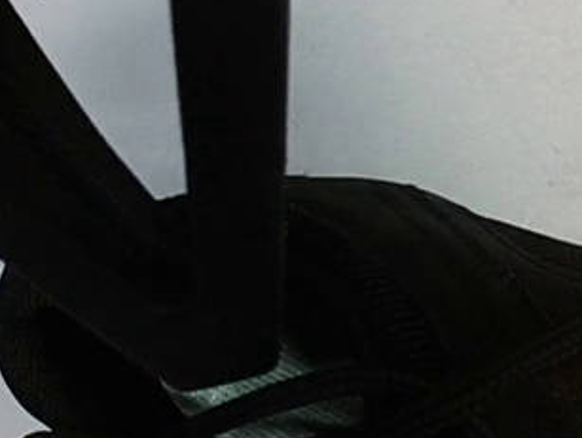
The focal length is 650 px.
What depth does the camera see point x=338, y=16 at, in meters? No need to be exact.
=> 0.23 m.
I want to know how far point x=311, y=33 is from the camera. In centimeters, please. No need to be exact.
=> 24 cm.
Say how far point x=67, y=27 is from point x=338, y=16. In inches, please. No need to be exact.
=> 8 in.
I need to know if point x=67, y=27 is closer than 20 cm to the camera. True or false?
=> False.
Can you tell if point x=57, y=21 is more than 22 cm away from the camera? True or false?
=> True.
